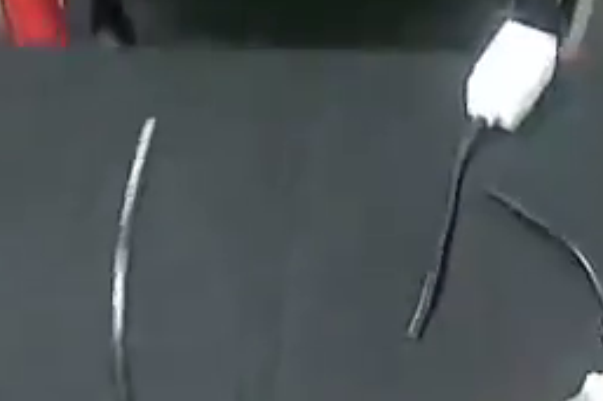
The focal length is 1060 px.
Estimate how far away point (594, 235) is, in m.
0.488
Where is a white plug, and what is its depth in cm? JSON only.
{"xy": [512, 71], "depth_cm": 52.9}
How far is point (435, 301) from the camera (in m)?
0.462
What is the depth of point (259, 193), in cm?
49.4
